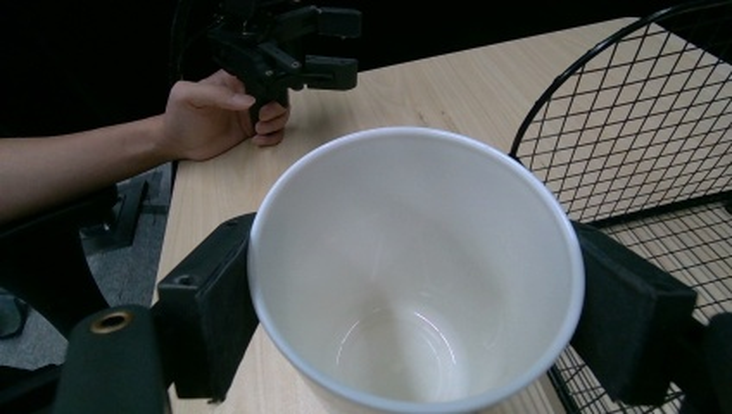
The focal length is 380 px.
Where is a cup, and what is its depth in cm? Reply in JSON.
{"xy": [415, 268], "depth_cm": 12.4}
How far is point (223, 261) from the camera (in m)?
0.07
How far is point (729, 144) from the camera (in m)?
0.33
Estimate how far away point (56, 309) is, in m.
0.45
